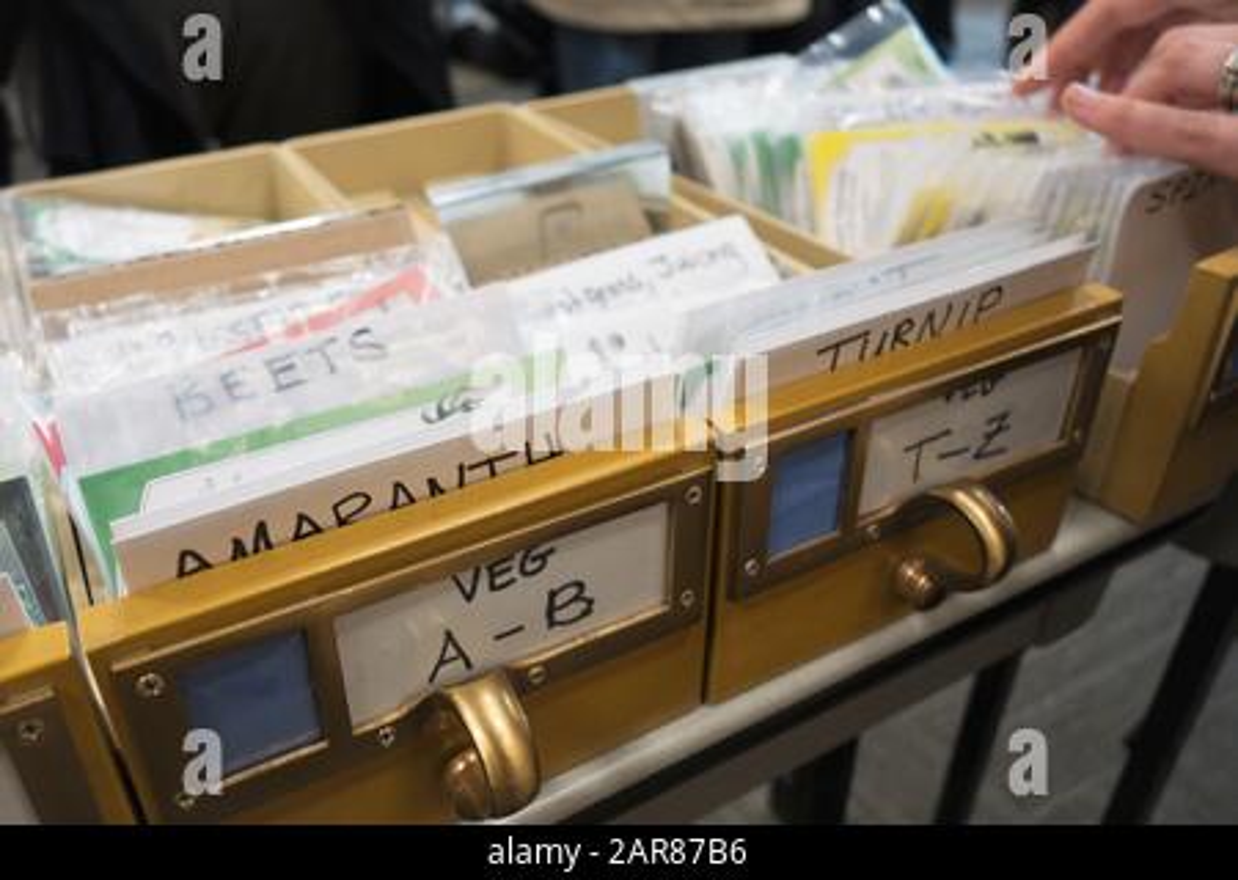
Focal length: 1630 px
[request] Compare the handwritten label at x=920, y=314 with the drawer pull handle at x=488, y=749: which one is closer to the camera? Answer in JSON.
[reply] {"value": "drawer pull handle"}
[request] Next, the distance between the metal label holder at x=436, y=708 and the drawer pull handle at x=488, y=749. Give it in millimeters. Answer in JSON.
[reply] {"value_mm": 29}
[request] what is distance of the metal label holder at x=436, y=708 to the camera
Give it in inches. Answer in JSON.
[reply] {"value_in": 14.7}
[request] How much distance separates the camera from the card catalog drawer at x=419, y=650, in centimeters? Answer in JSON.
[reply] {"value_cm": 36.9}
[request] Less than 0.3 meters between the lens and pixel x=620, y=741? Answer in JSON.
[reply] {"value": false}
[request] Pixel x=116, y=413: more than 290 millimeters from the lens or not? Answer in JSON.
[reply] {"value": true}
